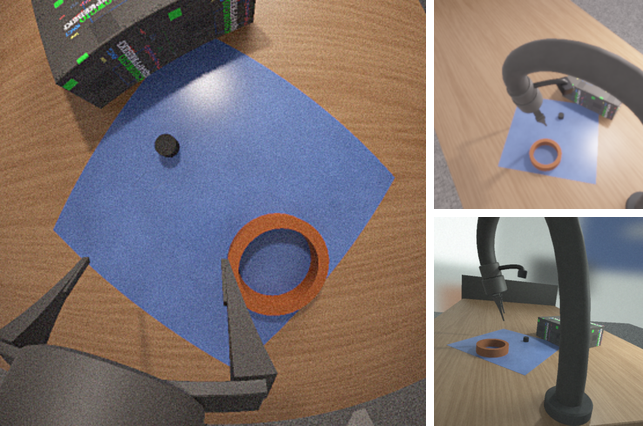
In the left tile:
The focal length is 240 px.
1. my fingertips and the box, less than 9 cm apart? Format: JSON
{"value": false}
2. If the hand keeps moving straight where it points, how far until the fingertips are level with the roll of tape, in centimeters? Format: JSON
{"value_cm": 4.6}
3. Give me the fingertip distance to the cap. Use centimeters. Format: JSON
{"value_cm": 11.4}
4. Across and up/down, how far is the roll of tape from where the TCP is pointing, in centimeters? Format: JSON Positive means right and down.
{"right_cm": 13.0, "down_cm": 7.0}
